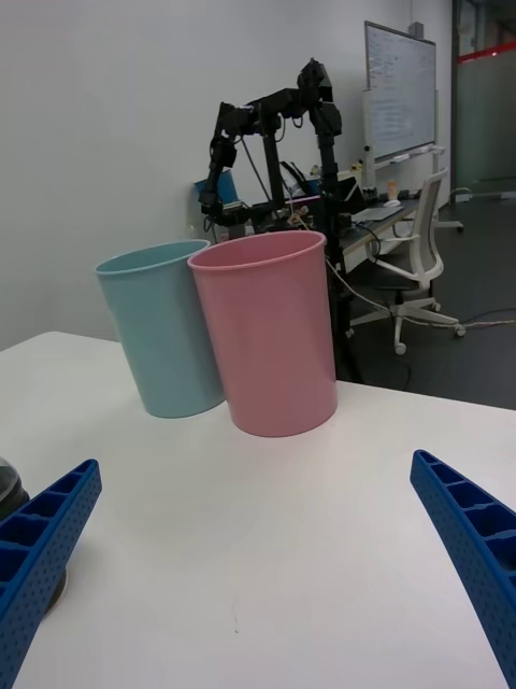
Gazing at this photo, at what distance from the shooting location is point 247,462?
0.50 meters

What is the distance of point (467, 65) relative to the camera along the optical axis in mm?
5596

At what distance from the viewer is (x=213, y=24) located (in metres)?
2.14

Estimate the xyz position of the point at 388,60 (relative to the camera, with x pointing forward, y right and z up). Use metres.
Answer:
(3.170, 1.025, 2.183)

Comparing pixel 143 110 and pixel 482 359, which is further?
pixel 482 359

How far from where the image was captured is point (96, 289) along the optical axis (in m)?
1.78

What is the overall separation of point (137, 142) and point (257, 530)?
1.88 m

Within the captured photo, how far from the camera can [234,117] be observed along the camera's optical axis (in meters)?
1.01

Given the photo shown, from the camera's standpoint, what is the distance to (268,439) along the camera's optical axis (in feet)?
1.74

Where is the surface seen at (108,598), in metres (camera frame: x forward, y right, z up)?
(0.363, -0.127, -0.217)

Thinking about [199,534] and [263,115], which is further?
[263,115]

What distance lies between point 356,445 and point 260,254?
27.8 cm

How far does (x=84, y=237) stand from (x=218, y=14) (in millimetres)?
1448

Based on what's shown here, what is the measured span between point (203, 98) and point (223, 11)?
50.4 centimetres

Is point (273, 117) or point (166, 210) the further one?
point (166, 210)

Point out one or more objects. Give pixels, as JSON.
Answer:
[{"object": "bottle", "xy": [10, 484]}]

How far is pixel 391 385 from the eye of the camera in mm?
2099

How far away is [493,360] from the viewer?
2.14m
